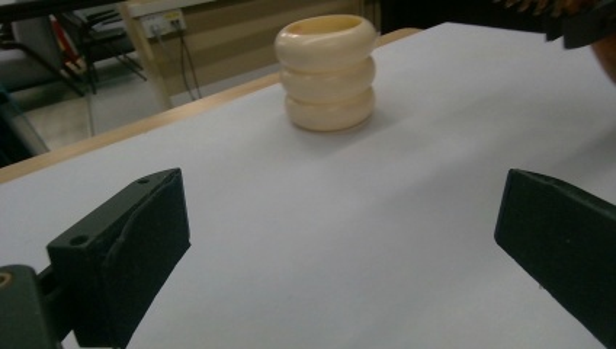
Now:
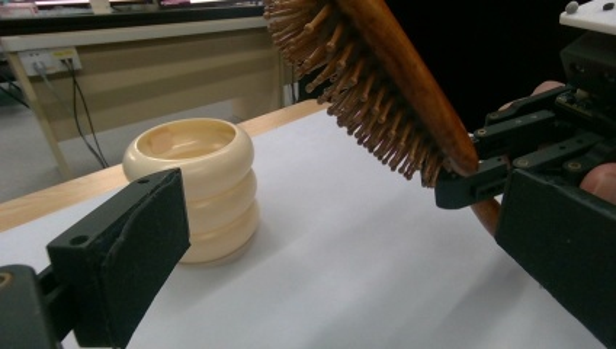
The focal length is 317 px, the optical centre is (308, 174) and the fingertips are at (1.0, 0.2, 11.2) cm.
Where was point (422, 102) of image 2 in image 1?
out of view
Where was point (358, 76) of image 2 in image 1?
out of view
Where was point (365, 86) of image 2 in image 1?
out of view
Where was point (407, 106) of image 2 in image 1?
out of view
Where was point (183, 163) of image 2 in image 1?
[321, 38]
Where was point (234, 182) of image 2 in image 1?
[358, 60]
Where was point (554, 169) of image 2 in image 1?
out of view
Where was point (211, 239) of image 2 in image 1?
[334, 111]
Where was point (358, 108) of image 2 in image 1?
out of view
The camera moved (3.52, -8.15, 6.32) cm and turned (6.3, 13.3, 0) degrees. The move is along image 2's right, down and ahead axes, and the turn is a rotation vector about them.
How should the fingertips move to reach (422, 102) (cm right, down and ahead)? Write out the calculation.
In image 1: out of view, so can't triangulate
Estimated depth ≈ 13.2 cm
Right of the camera = (x − centre x) × depth / focal length = (422 − 308) × 13.2 / 317 = 4.7 cm
Down from the camera = (y − centre y) × depth / focal length = (102 − 174) × 13.2 / 317 = -3.0 cm
Offset = (right, down, depth) − fingertips = (4.7, -3.0, 13.2) − (1.0, 0.2, 11.2) = (3.7, -3.2, 2.0) cm
Is that point where the fingertips would close? no
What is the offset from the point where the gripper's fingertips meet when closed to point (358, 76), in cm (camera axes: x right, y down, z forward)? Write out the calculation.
In image 1: out of view, so can't triangulate
Estimated depth ≈ 13.0 cm
Right of the camera = (x − centre x) × depth / focal length = (358 − 308) × 13.0 / 317 = 2.1 cm
Down from the camera = (y − centre y) × depth / focal length = (76 − 174) × 13.0 / 317 = -4.0 cm
Offset = (right, down, depth) − fingertips = (2.1, -4.0, 13.0) − (1.0, 0.2, 11.2) = (1.1, -4.2, 1.8) cm
Is that point where the fingertips would close? no
